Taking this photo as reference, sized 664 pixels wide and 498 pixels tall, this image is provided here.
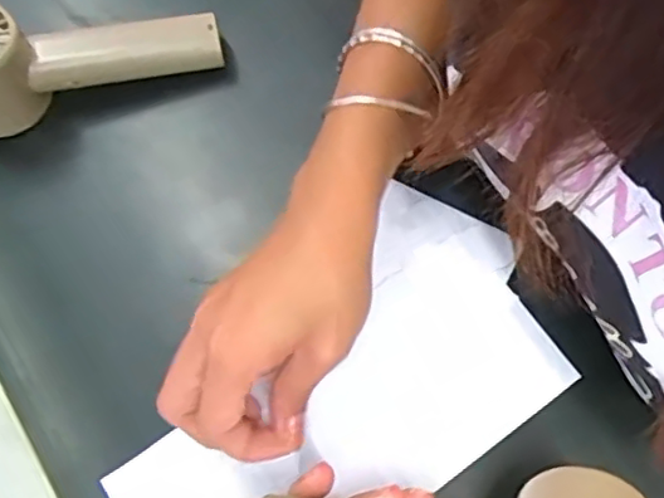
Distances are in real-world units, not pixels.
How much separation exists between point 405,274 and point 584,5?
7.97 inches

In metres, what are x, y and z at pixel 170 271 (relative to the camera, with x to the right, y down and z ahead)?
(-0.087, 0.012, 0.392)

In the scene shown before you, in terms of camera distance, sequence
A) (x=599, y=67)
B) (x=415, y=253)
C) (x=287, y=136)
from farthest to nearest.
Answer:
1. (x=287, y=136)
2. (x=415, y=253)
3. (x=599, y=67)

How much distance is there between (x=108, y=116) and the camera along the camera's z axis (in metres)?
0.430

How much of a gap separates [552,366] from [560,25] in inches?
7.90

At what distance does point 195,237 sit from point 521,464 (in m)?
0.212

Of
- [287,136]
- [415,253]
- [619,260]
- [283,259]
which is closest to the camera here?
[619,260]

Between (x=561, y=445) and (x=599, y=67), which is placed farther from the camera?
(x=561, y=445)

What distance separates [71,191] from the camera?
412mm

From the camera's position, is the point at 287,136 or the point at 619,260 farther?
the point at 287,136

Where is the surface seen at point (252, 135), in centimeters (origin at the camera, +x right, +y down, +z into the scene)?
(-4.8, -6.9, 43.1)

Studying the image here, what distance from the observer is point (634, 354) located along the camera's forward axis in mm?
247

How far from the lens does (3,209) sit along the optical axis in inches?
16.41

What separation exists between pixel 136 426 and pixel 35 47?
21.9 cm

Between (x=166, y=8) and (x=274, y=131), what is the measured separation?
0.121 meters

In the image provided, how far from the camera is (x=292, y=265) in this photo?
1.047 ft

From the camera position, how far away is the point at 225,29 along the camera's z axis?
454 millimetres

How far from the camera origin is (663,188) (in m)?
0.212

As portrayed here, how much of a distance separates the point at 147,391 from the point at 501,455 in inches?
7.10

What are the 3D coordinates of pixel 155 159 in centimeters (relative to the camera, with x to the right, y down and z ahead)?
(-10.3, -5.3, 42.2)

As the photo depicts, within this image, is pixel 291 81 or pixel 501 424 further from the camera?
pixel 291 81

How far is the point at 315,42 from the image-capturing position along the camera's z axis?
1.479 ft

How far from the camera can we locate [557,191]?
0.801 ft
